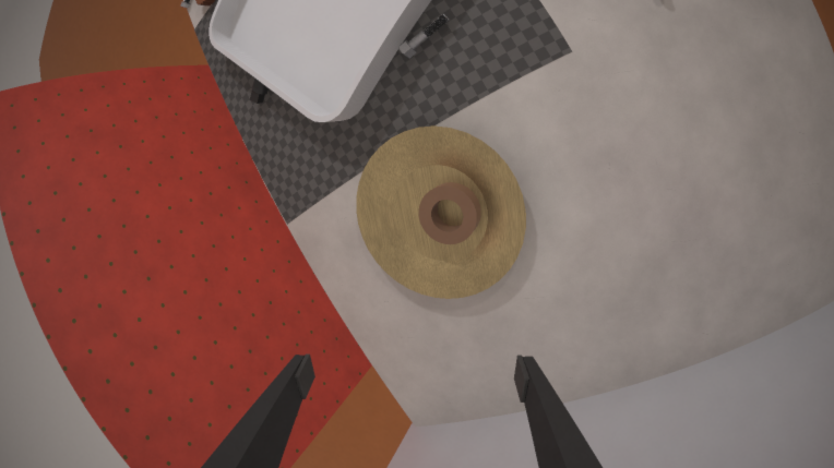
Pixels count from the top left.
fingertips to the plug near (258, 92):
206 mm to the left; 147 mm up; 298 mm forward
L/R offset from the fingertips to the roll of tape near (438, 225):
12 mm to the right
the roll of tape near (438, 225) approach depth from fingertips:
226 mm
